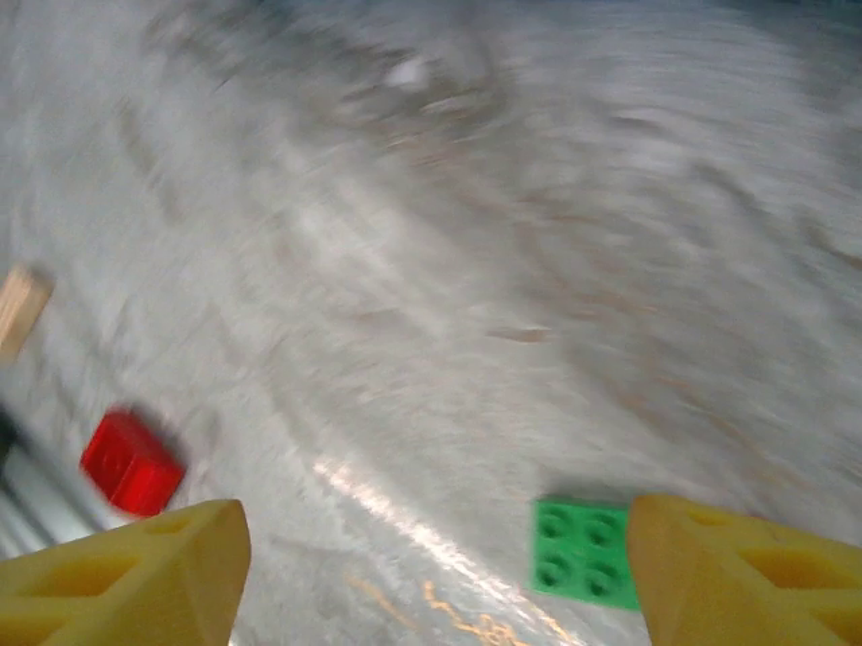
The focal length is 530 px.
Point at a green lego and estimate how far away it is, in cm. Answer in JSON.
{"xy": [579, 537], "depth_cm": 18.4}
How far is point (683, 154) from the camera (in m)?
0.209
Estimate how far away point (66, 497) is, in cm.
32.1
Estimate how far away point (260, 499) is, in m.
0.262
